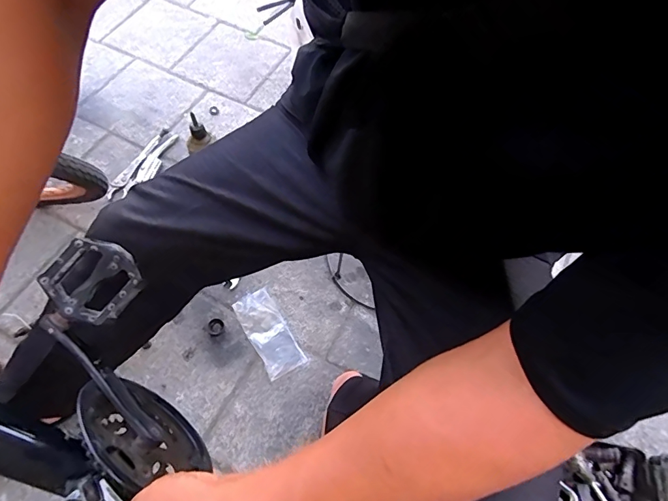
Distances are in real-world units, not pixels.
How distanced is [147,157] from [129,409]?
0.712 metres

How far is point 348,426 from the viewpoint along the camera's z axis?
0.317 m

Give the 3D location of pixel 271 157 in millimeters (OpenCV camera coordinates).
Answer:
(-79, -117, 530)

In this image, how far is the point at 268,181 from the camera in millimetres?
515

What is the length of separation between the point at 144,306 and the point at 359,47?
1.557 feet

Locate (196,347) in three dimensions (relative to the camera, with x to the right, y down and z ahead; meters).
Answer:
(-0.273, 0.192, 0.832)

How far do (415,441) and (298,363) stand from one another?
22.28 inches

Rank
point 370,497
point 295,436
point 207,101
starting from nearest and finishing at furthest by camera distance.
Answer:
1. point 370,497
2. point 295,436
3. point 207,101

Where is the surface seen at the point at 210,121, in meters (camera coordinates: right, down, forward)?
(-0.322, -0.335, 1.091)

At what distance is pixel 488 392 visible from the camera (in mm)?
268

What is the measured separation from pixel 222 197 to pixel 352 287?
17.34 inches

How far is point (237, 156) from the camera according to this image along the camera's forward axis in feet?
1.778

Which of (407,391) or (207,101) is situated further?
(207,101)

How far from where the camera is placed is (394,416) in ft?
0.966

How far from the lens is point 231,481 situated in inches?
12.92

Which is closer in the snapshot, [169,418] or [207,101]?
[169,418]

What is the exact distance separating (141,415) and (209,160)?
0.321 m

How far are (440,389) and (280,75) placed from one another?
106.0 cm

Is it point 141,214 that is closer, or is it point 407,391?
point 407,391

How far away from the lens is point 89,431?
0.412 metres

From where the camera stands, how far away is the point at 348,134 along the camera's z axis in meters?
0.381

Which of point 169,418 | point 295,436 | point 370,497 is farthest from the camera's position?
point 295,436

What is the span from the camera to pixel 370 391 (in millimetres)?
637
